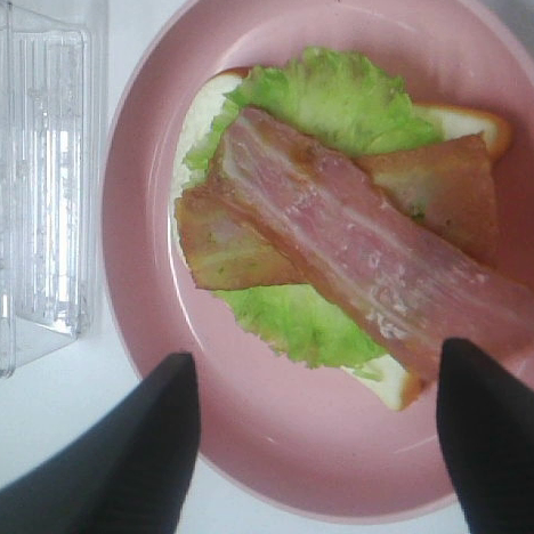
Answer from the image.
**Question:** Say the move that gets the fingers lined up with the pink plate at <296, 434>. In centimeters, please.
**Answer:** left: 0.3 cm / down: 9.9 cm

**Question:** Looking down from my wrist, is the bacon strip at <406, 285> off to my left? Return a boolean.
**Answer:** false

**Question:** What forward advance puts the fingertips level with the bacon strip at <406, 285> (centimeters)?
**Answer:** 6.8 cm

